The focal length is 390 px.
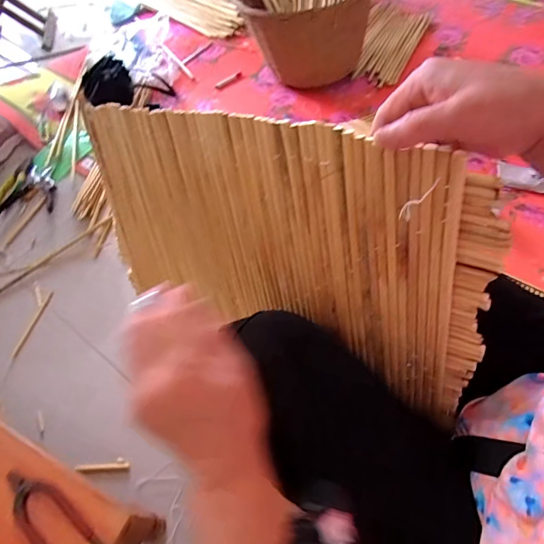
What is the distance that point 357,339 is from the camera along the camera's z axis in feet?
1.362

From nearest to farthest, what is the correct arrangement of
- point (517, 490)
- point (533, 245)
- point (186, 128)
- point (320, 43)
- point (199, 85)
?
point (517, 490), point (186, 128), point (533, 245), point (320, 43), point (199, 85)

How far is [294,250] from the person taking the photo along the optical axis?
0.395 m

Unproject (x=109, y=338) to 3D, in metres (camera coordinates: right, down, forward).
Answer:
(-0.344, 0.140, 0.864)

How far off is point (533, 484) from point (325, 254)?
23.8 centimetres

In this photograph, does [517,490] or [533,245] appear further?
[533,245]

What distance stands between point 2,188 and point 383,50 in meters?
1.258

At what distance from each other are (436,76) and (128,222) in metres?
0.463

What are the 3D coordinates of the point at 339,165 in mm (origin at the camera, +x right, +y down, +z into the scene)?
(54, -84, 303)

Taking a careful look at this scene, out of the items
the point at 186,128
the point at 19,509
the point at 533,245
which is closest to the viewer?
the point at 186,128

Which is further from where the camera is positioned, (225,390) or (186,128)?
(186,128)

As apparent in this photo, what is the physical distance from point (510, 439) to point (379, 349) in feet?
0.449

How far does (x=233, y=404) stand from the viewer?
0.859 feet

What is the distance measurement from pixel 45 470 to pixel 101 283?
47.7 cm

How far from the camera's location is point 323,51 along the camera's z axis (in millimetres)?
1063

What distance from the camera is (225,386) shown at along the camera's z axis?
0.260 m

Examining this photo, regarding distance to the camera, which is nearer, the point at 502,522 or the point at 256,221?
the point at 502,522

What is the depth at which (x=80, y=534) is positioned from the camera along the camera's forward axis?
467 millimetres

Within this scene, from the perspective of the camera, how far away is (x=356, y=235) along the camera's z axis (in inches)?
13.14

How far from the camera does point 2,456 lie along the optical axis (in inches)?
20.41

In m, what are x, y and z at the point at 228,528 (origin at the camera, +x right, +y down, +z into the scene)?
(-0.027, 0.160, 0.253)

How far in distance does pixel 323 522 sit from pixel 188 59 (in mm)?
1367

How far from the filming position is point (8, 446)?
20.67 inches
